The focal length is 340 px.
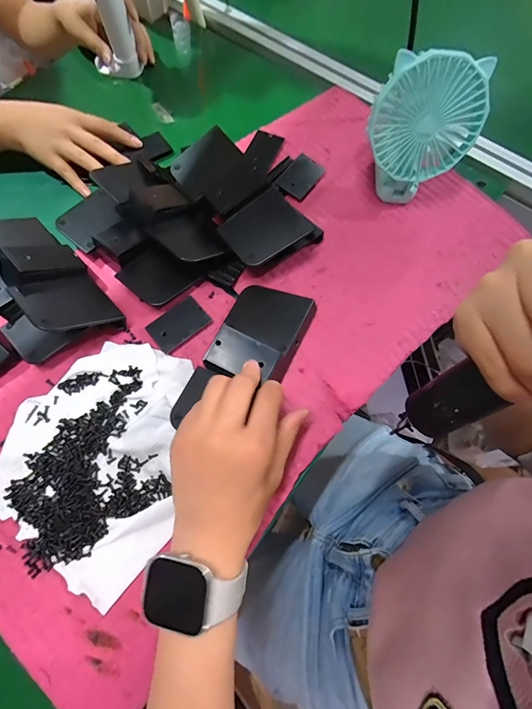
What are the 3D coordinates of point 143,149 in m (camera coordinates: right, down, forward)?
(-0.148, -0.248, 0.418)

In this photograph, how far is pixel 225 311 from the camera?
0.345m

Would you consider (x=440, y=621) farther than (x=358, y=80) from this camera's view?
No

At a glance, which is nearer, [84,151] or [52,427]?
[52,427]

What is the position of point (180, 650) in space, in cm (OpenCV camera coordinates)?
(-5.4, 18.8, 21.8)

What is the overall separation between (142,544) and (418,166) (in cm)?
43.0

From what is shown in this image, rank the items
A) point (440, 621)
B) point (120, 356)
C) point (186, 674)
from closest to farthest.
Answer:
1. point (186, 674)
2. point (440, 621)
3. point (120, 356)

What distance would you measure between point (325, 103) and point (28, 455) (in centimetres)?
51.9

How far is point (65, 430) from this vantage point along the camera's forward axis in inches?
11.86

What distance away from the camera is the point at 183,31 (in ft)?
1.759

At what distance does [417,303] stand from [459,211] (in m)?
0.129

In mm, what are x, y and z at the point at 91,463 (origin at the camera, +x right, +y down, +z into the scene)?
(-148, 93, 292)

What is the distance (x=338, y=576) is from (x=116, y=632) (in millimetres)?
239

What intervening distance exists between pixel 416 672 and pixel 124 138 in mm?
562

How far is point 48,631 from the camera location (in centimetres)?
25.7

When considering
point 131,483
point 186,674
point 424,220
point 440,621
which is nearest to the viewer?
point 186,674

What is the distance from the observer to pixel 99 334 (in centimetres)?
33.3

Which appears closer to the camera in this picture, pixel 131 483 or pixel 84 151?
pixel 131 483

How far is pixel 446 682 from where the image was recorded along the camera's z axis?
208mm

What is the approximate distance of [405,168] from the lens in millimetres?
356

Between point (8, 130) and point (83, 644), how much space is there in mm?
501

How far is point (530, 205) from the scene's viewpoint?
16.65 inches

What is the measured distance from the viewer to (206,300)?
348 millimetres
